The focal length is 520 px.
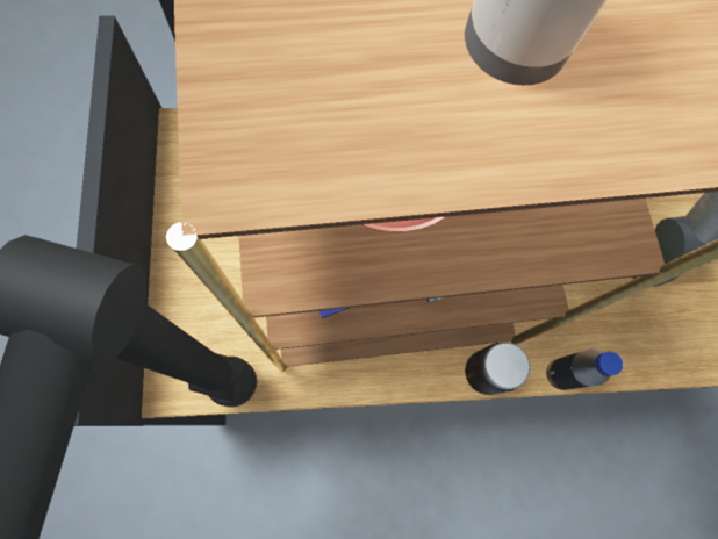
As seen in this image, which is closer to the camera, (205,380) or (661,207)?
(205,380)

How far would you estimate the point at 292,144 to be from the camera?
10.07 inches

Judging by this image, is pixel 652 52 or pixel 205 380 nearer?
pixel 652 52

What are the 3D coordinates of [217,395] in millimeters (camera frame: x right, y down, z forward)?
(-175, 156, 649)

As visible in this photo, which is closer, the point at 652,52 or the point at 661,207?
the point at 652,52

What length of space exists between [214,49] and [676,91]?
24.3 cm

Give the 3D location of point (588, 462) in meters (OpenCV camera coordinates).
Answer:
(0.616, 0.519, 1.402)

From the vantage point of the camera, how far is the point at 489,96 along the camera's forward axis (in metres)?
0.27

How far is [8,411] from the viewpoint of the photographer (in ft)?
0.83

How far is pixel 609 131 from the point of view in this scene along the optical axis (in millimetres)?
269

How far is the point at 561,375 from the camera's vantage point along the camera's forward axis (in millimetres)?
750

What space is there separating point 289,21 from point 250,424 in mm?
1253

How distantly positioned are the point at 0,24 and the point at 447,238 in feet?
6.20

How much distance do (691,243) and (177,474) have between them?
1.24m

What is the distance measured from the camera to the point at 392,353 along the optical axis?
79.0cm

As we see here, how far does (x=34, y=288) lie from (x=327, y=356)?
55.6cm

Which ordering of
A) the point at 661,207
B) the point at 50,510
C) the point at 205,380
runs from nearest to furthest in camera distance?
the point at 205,380 < the point at 661,207 < the point at 50,510

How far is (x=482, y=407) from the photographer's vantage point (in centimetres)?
142.8

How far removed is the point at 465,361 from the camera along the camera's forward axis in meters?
0.80

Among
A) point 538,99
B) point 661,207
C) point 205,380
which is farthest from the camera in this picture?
point 661,207

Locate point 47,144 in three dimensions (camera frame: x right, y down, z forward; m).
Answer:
(-0.933, -0.373, 1.572)

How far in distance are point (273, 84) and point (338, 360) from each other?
0.57 m

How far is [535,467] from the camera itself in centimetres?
139.1
